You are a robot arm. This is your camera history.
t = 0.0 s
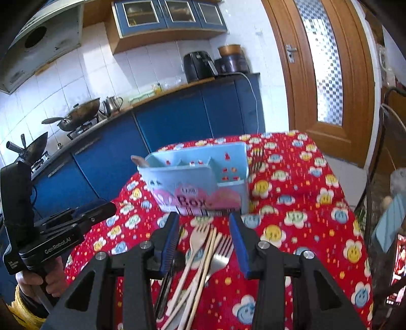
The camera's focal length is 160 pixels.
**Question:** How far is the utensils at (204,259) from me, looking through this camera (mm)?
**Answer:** Approx. 199 mm.

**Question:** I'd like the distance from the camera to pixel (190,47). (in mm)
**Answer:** Approx. 1204 mm.

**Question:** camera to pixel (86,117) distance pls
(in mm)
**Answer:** Approx. 668 mm.

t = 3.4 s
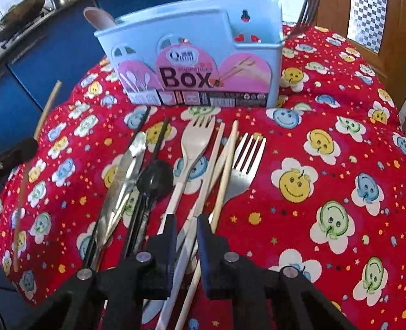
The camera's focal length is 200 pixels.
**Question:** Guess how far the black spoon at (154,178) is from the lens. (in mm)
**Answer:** Approx. 155 mm.

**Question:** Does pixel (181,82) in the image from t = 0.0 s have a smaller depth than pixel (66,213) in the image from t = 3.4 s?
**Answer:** No.

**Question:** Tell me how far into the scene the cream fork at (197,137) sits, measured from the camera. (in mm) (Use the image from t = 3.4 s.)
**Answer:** Approx. 170 mm.

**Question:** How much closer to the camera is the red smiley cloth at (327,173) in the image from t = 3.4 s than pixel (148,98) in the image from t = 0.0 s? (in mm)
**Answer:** 559 mm.

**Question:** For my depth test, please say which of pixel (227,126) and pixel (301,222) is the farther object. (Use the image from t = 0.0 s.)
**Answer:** Pixel (227,126).

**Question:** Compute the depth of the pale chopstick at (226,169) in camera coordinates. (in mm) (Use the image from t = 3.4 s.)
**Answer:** Approx. 152 mm.

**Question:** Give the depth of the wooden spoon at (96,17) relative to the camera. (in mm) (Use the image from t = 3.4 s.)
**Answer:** Approx. 125 mm.

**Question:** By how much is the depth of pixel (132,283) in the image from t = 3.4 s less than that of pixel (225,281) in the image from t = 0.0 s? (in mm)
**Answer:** 112 mm.

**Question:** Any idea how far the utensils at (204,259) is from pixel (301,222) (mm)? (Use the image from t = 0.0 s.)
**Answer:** Approx. 158 mm.

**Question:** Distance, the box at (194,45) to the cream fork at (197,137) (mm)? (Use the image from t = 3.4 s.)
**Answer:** Approx. 84 mm.

